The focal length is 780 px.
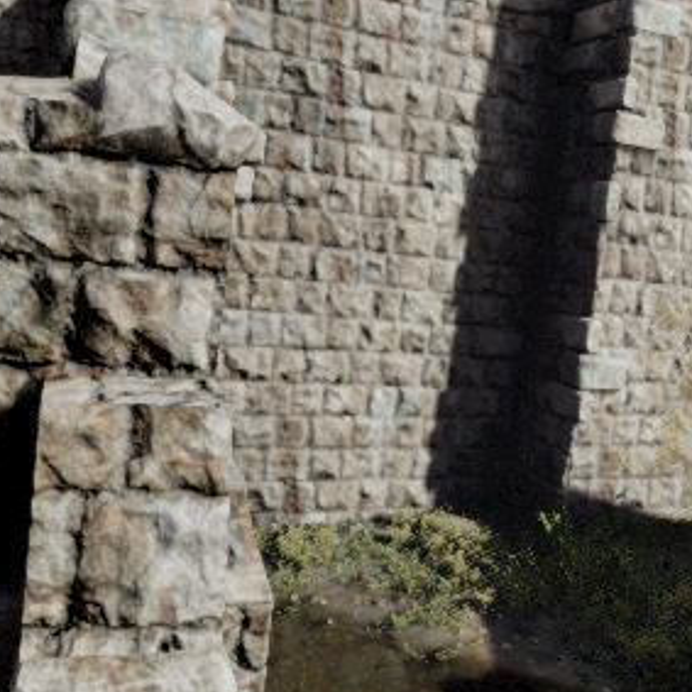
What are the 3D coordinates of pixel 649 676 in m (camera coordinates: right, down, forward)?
(2.89, 3.15, 7.55)

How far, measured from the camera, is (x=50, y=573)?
10.0ft

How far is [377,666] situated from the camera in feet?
24.7

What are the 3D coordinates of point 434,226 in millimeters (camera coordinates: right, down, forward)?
(1104, -1510, 9796)

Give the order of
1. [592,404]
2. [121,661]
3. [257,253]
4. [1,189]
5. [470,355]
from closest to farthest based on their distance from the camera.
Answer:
[121,661] < [1,189] < [257,253] < [592,404] < [470,355]

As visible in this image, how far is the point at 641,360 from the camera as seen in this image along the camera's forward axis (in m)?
9.77

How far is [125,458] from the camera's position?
10.4ft

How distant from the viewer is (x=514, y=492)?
1057 cm

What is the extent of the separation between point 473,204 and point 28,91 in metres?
7.20

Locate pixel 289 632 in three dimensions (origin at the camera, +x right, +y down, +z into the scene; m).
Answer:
(-0.57, 2.87, 7.93)

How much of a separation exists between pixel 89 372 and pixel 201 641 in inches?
50.9

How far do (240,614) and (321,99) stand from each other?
22.0 ft

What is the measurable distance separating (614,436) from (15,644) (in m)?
8.03

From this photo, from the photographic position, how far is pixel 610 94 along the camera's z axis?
9127 millimetres

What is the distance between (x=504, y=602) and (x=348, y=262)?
4242mm

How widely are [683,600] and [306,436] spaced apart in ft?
15.1

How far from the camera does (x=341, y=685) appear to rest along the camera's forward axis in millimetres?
7239

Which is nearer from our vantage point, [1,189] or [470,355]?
[1,189]

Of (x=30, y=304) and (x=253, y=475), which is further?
(x=253, y=475)

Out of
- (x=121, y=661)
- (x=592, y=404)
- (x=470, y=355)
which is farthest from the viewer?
(x=470, y=355)

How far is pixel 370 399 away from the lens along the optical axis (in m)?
9.89

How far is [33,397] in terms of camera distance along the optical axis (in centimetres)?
354

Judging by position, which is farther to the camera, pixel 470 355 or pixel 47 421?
pixel 470 355
